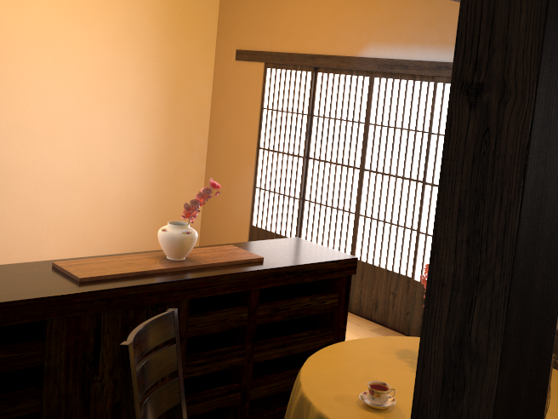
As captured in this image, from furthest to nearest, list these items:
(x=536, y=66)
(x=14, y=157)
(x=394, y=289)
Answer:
1. (x=14, y=157)
2. (x=394, y=289)
3. (x=536, y=66)

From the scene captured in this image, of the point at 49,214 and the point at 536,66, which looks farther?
the point at 49,214

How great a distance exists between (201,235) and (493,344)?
7196 millimetres

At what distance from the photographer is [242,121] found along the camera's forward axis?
7.32m

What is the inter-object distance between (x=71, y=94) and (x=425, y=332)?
247 inches

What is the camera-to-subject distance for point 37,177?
664 cm

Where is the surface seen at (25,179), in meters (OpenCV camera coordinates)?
(-2.22, -0.27, 6.57)

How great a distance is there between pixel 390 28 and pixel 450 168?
17.3 ft

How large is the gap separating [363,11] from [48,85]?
2.80 meters

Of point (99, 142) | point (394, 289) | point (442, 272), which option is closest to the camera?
point (442, 272)

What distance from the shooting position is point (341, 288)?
13.3 ft

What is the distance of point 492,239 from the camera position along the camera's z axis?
31.5 inches

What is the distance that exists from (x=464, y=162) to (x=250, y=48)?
21.5 ft

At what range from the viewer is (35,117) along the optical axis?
6505 mm

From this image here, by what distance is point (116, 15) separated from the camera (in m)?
6.81

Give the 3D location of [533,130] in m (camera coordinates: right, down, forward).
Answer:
(0.26, -0.08, 0.76)

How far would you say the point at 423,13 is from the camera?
563 centimetres

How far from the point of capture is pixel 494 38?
30.9 inches

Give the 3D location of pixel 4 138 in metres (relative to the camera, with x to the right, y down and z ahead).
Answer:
(-2.34, -0.61, 6.37)

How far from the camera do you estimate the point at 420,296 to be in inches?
229

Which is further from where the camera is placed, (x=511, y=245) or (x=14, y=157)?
(x=14, y=157)

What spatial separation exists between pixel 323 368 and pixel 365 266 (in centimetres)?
308

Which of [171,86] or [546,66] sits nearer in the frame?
[546,66]
